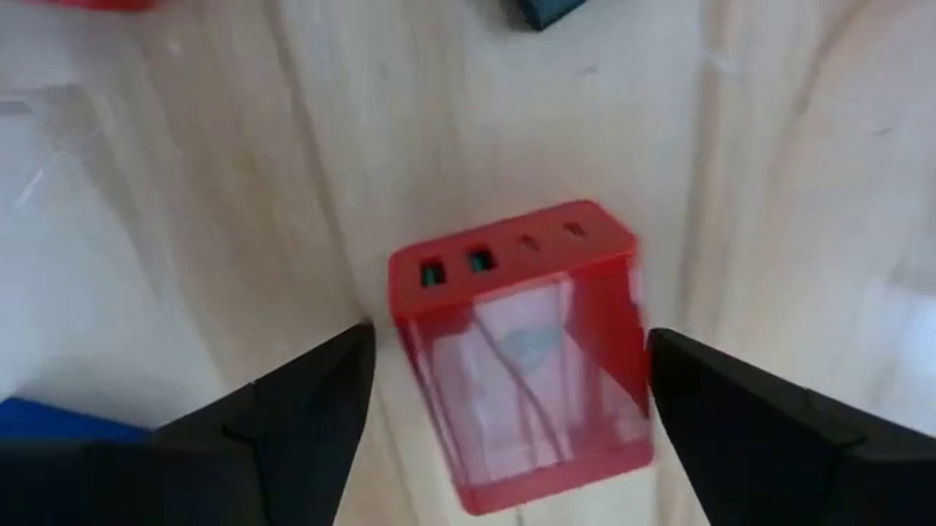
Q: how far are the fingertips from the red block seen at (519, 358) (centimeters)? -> About 2.4cm straight-line.
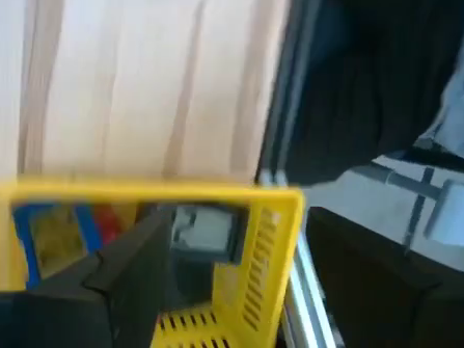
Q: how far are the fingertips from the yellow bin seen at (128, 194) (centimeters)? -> About 6.5cm straight-line.
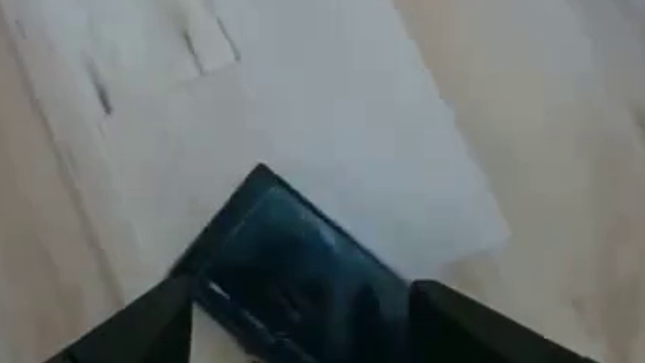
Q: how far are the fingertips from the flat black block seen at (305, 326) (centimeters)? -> About 2.6cm straight-line.
